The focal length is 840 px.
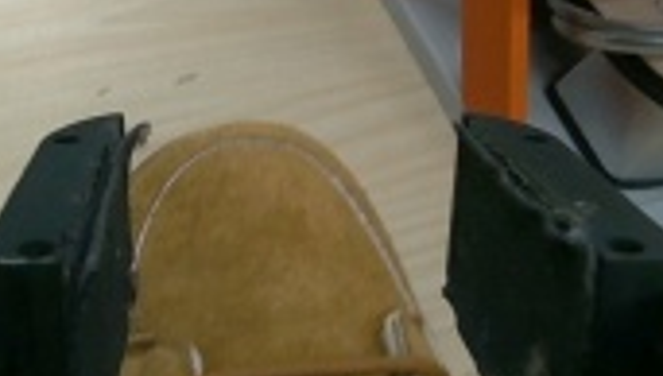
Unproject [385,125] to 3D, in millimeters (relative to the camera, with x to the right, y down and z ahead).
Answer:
(20, -25, 332)

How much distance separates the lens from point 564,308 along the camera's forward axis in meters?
0.082

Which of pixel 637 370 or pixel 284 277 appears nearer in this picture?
pixel 637 370

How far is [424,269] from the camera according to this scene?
30.1 cm

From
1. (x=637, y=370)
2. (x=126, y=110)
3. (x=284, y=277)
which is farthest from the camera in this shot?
(x=126, y=110)

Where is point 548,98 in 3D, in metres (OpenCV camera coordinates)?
(0.084, -0.036, 0.344)

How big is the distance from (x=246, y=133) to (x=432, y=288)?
98 mm

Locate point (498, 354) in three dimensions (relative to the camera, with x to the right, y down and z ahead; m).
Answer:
(0.018, 0.018, 0.096)

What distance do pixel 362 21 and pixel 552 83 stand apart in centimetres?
8.1

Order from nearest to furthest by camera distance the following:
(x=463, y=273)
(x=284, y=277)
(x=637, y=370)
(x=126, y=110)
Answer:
(x=637, y=370)
(x=463, y=273)
(x=284, y=277)
(x=126, y=110)

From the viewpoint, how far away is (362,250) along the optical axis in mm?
222

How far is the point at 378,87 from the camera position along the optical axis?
0.342 meters

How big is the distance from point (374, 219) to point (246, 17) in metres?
0.144

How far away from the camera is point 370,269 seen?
0.218 m

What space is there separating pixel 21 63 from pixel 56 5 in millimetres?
34

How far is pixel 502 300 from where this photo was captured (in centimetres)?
9.4

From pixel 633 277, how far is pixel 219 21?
0.943 ft

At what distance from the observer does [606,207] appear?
0.085 meters

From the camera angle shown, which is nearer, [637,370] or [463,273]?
[637,370]

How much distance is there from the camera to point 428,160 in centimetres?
32.7

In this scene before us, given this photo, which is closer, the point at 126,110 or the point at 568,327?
the point at 568,327

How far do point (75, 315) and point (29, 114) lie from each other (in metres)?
0.248

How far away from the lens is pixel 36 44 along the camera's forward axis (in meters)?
0.319
